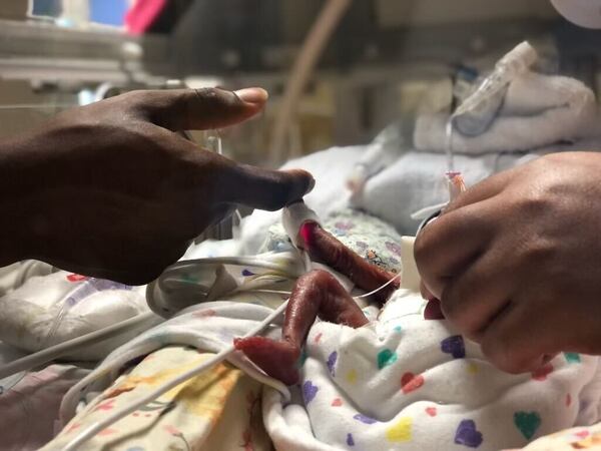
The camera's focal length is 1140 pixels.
In the actual world, the spot at pixel (349, 120) is how far from the folded blanket at (522, 118)? Roughly is fine.
Close to 0.3 metres.

Would you say the folded blanket at (522, 118) or the spot at pixel (107, 377) is farther from the camera?
The folded blanket at (522, 118), I'd say.

how far is the spot at pixel (537, 129) from the spot at pixel (23, 44) in real life
Roughly is fine.
approx 0.5 metres

which one is more distant the spot at pixel (23, 44) or the spot at pixel (349, 120)
The spot at pixel (349, 120) lies farther out.

Tell me how far into the scene the spot at pixel (537, 129) sits, measured from the camera. Roughly is fine.
Roughly 1.2 metres.

